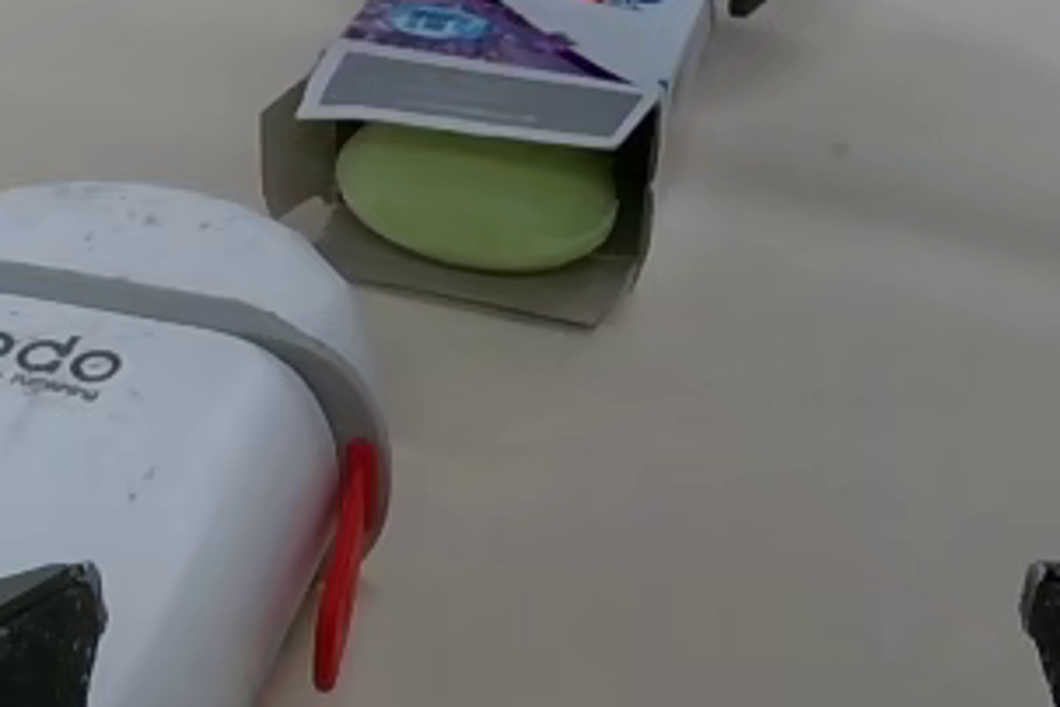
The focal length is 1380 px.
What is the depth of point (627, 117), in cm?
23.3
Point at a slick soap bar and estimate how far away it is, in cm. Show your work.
Location: (477, 204)
Edge pixels: (336, 185), (614, 221)
Size in pixels = √((614 - 336)² + (221 - 185)²) = 280 px
True size ≈ 5.0 cm
Distance = focal length × true size / size in pixels = 1380 × 5.0 / 280 = 24.6 cm
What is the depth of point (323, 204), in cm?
26.5
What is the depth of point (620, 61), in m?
0.246
